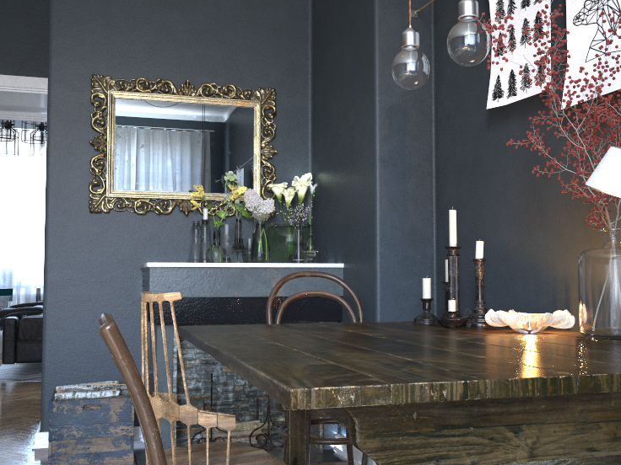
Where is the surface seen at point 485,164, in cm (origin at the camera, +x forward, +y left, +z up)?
(307, -72, 28)

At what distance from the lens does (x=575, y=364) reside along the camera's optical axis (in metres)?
1.36

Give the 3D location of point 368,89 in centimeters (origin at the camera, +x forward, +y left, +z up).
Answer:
(358, -28, 69)

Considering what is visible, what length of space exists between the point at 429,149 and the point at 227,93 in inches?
56.5

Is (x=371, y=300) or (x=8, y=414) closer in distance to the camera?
(x=371, y=300)

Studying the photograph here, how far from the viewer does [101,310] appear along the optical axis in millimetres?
4152

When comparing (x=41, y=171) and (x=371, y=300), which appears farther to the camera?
(x=41, y=171)

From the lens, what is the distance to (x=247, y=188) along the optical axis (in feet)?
14.4

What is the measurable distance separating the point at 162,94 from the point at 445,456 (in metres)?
3.37

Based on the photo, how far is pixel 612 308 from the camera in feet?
5.99

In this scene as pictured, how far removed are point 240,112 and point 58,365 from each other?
1736mm

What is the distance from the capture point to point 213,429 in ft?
12.9

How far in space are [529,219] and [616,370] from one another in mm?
1529

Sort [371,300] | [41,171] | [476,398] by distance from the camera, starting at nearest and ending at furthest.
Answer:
1. [476,398]
2. [371,300]
3. [41,171]

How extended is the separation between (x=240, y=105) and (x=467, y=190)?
5.58ft

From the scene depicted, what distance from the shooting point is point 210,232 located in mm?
4163

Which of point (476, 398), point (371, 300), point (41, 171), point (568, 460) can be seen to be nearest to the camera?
point (476, 398)

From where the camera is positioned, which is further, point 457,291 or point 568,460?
point 457,291

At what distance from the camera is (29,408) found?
527 cm

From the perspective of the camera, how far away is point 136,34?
4300mm

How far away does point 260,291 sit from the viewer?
3.78 metres

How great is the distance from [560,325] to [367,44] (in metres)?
1.96

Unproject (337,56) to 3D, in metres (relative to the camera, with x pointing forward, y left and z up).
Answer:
(4.07, -0.15, 0.96)
